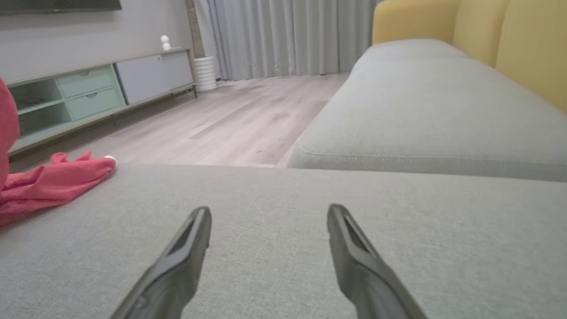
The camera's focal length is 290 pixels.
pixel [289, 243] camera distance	258 mm
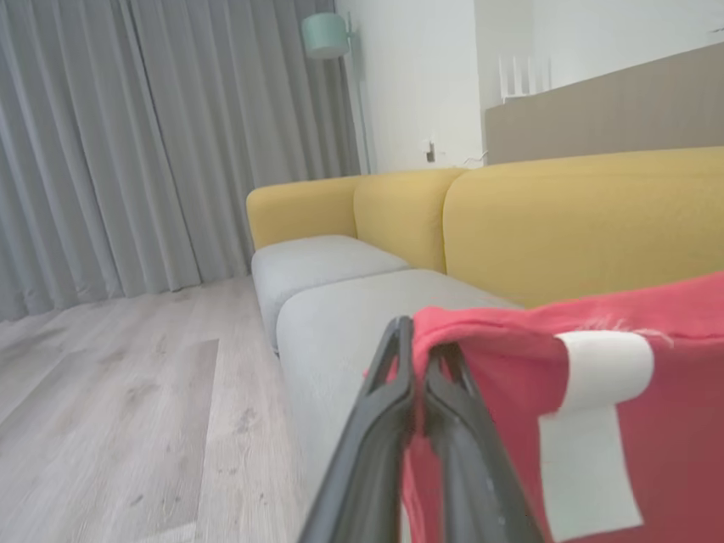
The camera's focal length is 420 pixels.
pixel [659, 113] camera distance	893 mm
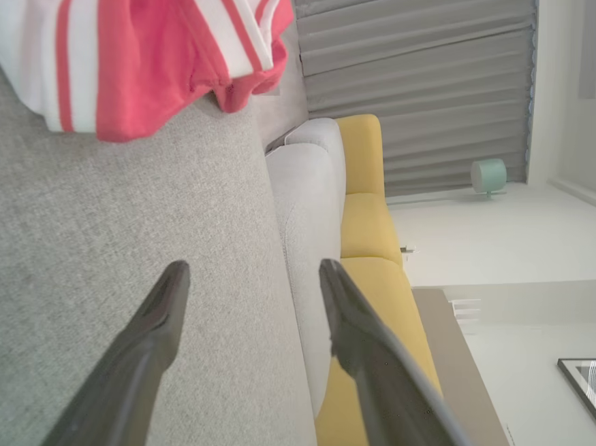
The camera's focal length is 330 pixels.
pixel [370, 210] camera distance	2473 mm
